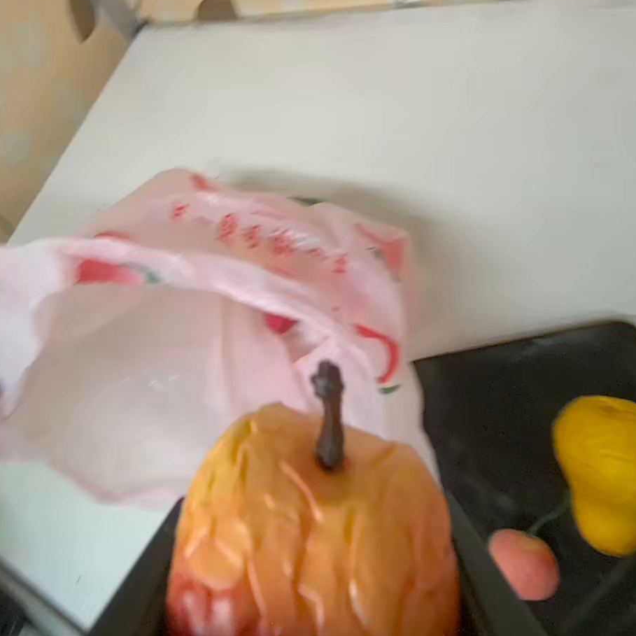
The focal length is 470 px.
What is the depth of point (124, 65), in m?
0.802
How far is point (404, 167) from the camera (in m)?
0.496
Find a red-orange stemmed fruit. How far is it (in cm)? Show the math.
Position in the image: (313, 534)
Edge pixels: (175, 543), (453, 543)
Size in pixels = 453 - 175 = 278 px
True size: about 4.1 cm
Depth = focal length * true size / size in pixels = 470 * 4.1 / 278 = 6.9 cm
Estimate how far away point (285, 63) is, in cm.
65.2
